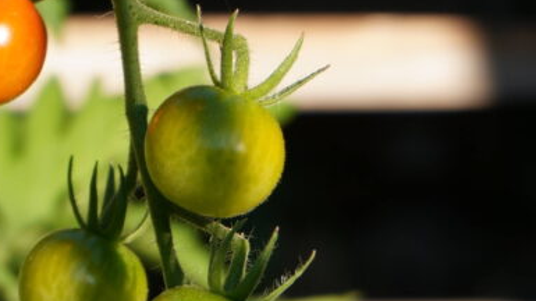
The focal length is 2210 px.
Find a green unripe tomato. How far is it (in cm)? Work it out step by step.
Pixel: (215, 151)
Endpoints: (148, 128), (280, 172)
Size in pixels = √((280 − 148)² + (172 − 128)²) = 139 px
Real size ≈ 2.2 cm
Distance from the camera = focal length × real size ÷ size in pixels = 2210 × 2.2 ÷ 139 = 35.0 cm
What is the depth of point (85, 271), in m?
0.368
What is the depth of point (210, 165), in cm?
34.2
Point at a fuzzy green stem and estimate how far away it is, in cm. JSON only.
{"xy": [134, 91], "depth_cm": 36.0}
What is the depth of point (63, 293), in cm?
36.9
